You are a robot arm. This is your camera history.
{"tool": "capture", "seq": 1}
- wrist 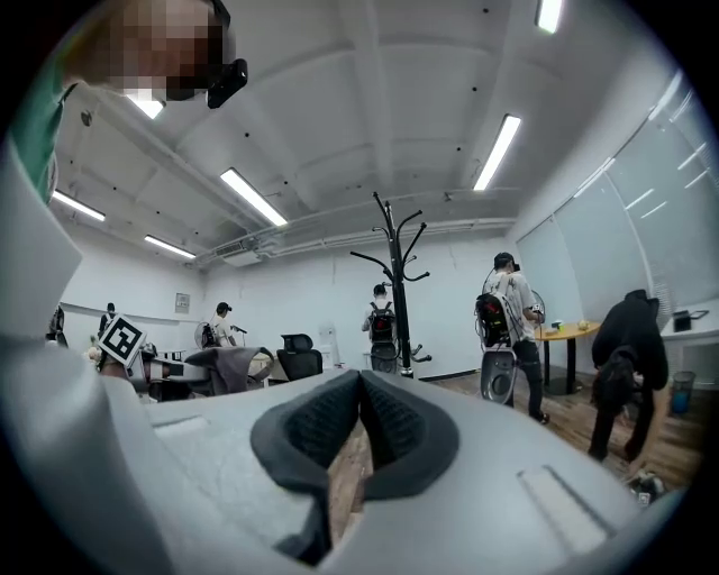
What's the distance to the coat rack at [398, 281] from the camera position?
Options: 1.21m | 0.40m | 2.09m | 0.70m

0.70m

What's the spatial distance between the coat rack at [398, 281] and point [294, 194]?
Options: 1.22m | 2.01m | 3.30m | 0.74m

3.30m

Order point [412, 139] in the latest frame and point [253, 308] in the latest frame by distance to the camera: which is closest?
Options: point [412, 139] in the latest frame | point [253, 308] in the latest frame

point [412, 139] in the latest frame

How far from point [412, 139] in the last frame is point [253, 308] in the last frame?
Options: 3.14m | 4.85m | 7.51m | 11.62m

4.85m

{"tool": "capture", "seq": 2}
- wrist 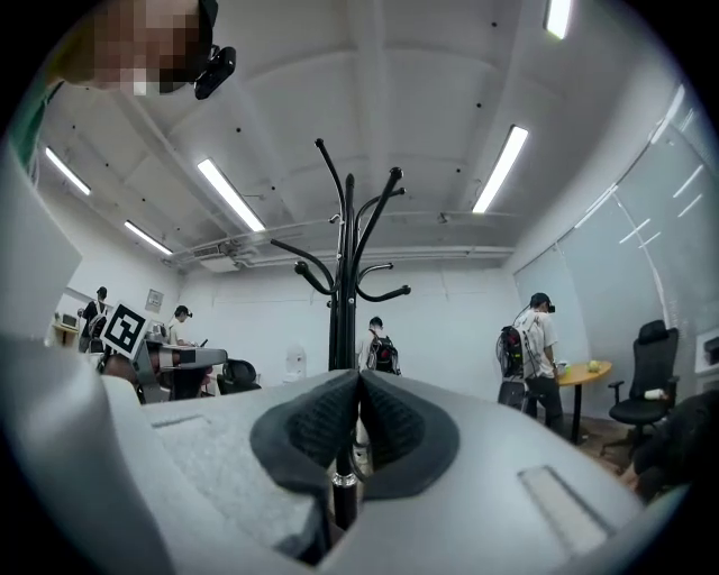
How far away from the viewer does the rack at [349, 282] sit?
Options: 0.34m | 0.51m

0.34m

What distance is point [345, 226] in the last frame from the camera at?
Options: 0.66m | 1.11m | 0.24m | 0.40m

0.40m

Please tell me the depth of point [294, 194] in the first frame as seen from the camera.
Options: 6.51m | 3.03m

3.03m

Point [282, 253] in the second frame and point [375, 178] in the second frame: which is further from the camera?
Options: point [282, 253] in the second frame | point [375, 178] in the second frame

point [282, 253] in the second frame

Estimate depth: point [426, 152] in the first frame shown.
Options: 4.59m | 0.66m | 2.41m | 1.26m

2.41m

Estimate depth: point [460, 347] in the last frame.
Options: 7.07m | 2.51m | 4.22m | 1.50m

2.51m

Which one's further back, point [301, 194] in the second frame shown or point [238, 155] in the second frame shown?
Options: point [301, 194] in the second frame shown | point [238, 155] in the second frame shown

point [301, 194] in the second frame shown

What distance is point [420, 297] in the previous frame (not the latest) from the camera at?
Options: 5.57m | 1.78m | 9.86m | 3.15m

3.15m

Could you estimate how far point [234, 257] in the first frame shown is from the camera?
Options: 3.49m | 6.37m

3.49m

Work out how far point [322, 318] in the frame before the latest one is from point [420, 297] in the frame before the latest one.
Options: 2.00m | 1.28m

2.00m

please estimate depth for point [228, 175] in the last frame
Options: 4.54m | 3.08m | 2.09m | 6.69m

2.09m

